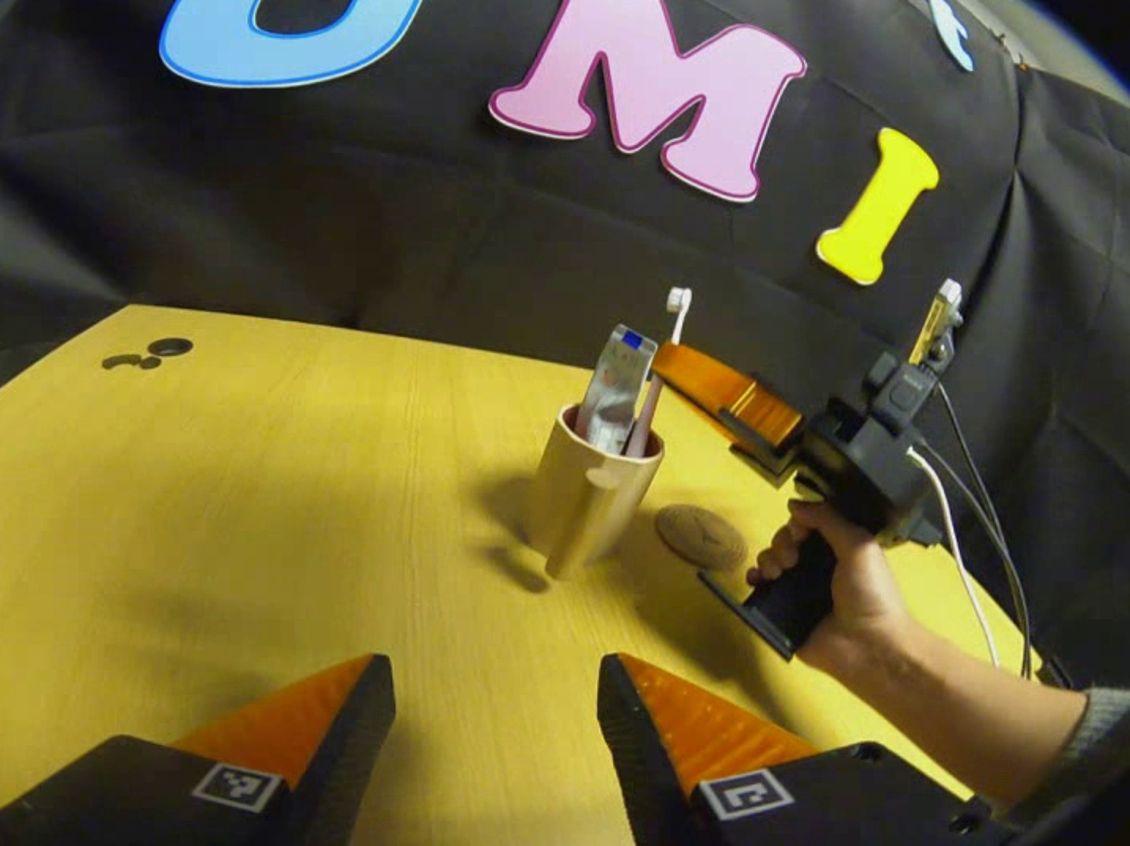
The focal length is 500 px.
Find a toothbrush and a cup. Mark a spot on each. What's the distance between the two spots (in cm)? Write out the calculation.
Toothbrush: pixel (637, 435), depth ≈ 33.5 cm
Cup: pixel (588, 490), depth ≈ 27.6 cm
Gap in the image plane ≈ 5.6 cm
Depth gap = 33.5 − 27.6 = 5.9 cm
Total distance = √(gap in the image plane² + depth gap²) = √(5.6² + 5.9²) = 8.1 cm
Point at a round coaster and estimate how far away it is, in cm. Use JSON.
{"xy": [700, 534], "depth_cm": 41.7}
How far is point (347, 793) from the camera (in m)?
0.084
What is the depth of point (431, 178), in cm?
47.8
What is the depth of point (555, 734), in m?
0.224
